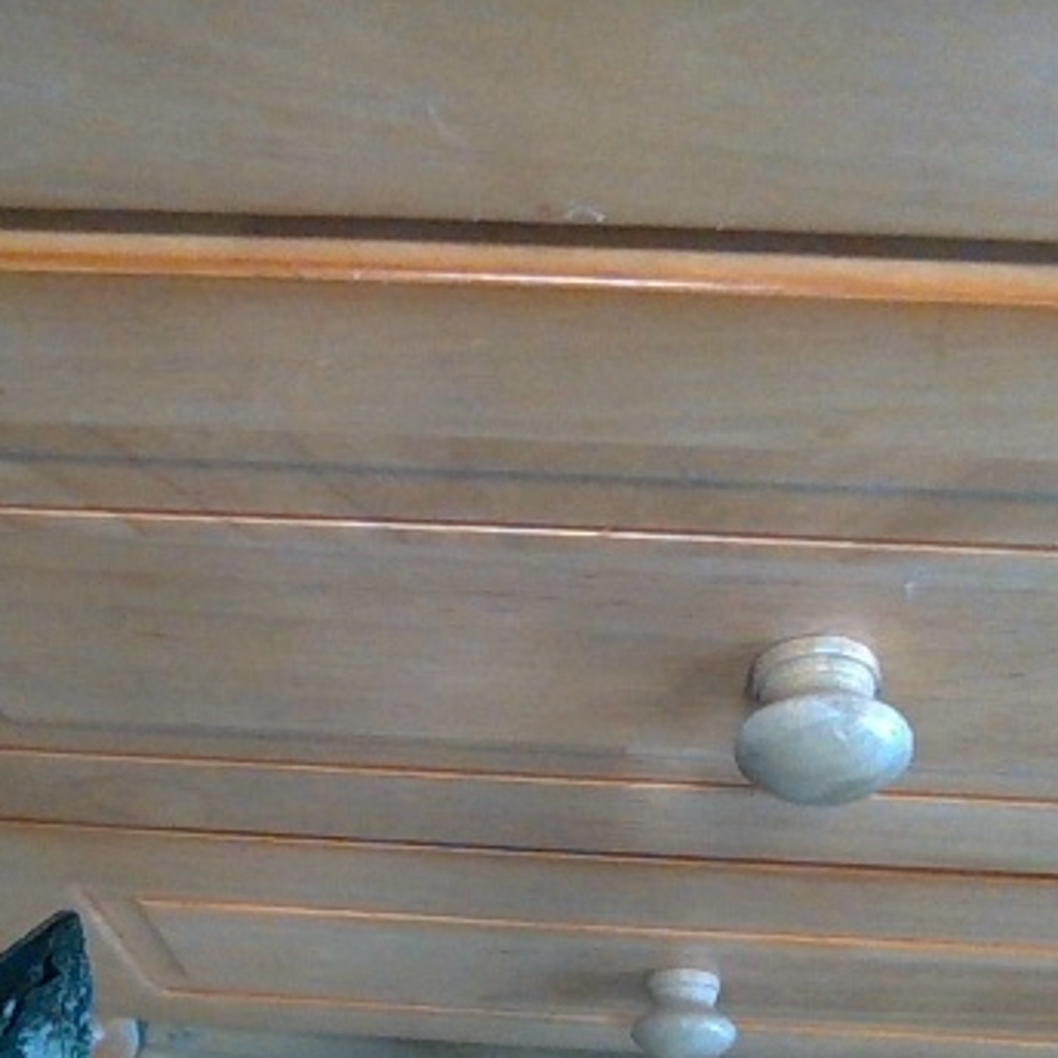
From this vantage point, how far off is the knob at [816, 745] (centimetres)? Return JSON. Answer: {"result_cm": 16.9}
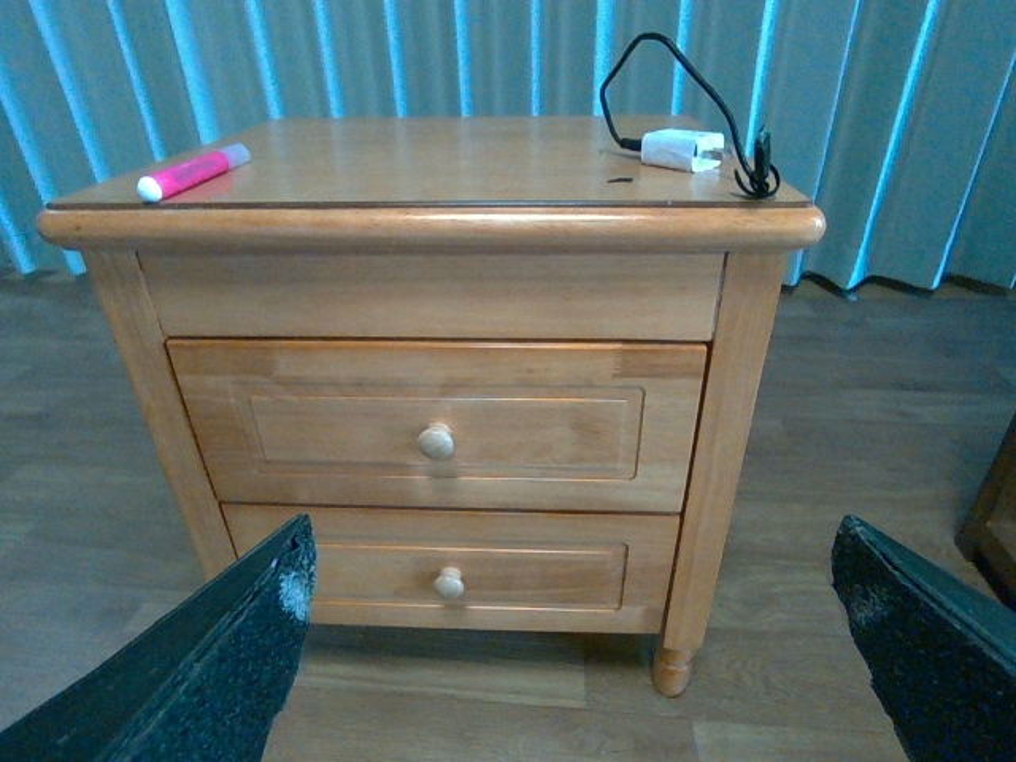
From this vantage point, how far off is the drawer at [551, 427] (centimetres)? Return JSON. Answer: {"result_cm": 45.5}
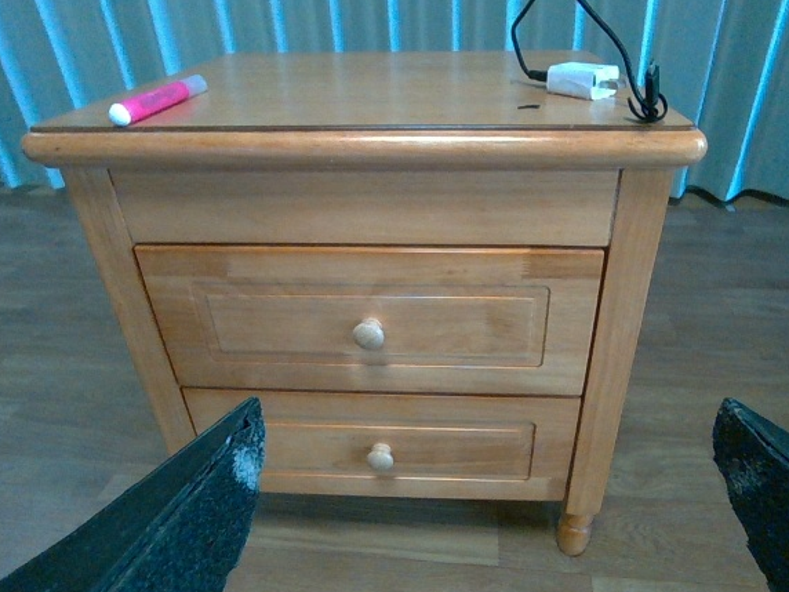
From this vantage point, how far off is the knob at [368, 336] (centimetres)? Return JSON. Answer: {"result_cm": 44.9}
